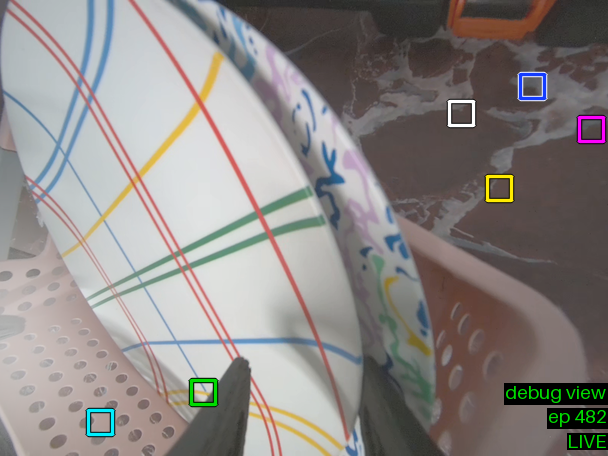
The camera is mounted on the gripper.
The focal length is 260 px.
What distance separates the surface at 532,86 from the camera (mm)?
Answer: 128 millimetres
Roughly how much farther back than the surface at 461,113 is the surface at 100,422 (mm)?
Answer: 38 millimetres
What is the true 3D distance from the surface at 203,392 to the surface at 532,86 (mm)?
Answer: 250 millimetres
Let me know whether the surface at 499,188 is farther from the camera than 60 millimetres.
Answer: yes
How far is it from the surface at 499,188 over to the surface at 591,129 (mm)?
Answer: 43 millimetres
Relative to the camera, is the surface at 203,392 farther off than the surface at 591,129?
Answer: yes
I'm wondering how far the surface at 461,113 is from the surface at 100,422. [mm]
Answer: 296 millimetres
